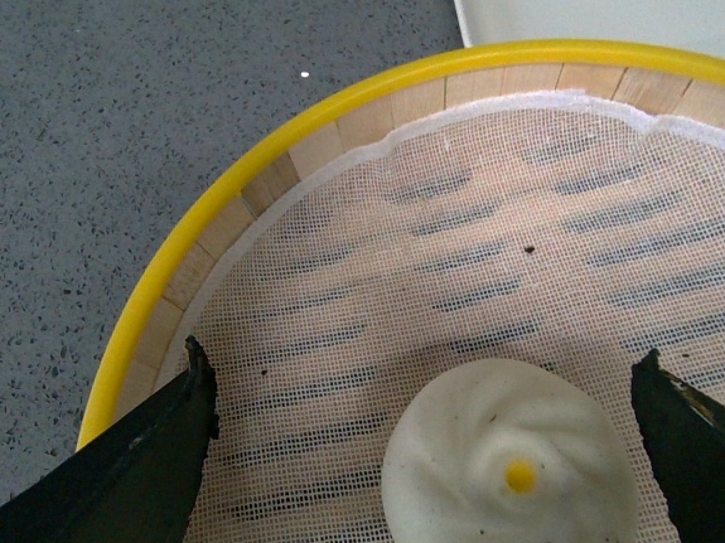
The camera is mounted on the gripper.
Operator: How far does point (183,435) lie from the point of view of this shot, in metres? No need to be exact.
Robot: 0.08 m
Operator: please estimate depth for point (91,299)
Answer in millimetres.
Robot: 203 mm
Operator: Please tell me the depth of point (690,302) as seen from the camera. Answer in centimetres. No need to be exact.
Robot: 15 cm
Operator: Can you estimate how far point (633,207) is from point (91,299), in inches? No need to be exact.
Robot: 8 in
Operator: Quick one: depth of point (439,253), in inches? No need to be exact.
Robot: 6 in
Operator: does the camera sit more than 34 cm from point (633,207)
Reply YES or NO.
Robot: NO
